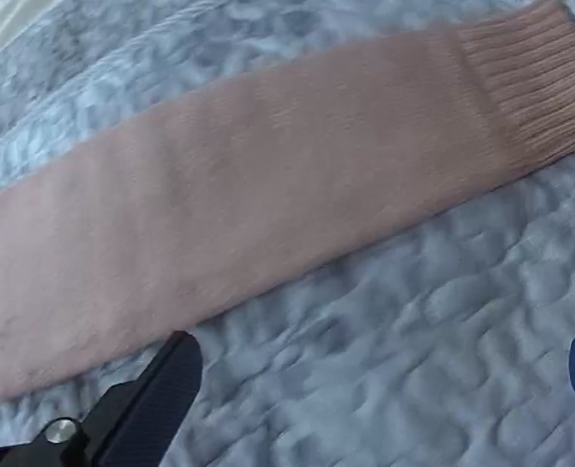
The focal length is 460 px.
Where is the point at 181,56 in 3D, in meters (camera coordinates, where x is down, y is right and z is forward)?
(-0.111, -0.072, 0.274)

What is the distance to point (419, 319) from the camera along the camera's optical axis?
0.183 m

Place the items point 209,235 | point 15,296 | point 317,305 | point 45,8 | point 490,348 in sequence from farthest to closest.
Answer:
point 45,8
point 15,296
point 209,235
point 317,305
point 490,348

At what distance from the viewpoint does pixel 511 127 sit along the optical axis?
0.656 ft

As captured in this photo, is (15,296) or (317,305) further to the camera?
(15,296)

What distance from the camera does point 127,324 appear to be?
22.3 centimetres

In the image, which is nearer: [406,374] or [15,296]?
[406,374]

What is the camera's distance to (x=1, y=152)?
1.035ft

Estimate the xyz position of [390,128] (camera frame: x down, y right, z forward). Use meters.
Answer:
(-0.051, 0.050, 0.215)

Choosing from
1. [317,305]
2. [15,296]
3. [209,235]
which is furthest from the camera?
[15,296]

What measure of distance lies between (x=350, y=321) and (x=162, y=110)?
0.164m

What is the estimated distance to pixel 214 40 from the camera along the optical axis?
27.0cm

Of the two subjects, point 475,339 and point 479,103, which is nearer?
point 475,339

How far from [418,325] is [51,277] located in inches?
8.17

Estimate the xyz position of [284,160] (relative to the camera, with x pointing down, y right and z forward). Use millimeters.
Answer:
(-36, -2, 226)

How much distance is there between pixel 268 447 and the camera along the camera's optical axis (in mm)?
183

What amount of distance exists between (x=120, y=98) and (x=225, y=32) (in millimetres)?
80

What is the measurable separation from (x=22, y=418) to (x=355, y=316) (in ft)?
0.691

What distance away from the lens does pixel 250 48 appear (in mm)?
259

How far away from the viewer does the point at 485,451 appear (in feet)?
0.510

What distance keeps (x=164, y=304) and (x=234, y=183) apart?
0.070m

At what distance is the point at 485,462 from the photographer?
0.154 metres

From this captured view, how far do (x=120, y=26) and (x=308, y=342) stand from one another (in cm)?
27.7
